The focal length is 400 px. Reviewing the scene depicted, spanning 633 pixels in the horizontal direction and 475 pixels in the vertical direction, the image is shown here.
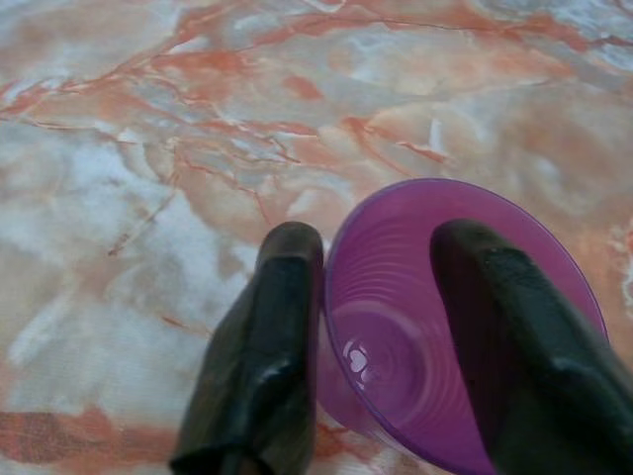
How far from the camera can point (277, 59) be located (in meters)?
0.27

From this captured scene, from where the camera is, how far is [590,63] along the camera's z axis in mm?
342

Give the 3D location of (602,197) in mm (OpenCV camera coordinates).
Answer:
(188, -23, 252)

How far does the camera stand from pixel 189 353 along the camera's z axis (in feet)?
0.53

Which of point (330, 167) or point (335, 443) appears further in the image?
point (330, 167)

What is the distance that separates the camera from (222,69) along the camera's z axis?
10.11 inches

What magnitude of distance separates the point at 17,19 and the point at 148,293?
215 millimetres

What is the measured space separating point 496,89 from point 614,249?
141 mm

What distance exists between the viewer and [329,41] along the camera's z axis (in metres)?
0.29

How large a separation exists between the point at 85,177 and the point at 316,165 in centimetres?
11.9

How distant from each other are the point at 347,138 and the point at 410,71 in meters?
0.09

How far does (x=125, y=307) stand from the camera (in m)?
0.17

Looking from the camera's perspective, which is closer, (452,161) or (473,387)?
(473,387)

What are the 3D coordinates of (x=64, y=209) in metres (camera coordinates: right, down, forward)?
(-0.117, -0.011, 0.187)

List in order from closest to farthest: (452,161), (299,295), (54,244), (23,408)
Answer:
1. (299,295)
2. (23,408)
3. (54,244)
4. (452,161)

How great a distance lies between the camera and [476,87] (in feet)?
0.96

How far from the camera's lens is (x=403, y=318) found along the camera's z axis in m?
0.16

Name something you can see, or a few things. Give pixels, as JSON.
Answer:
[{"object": "purple cup", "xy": [435, 337]}]
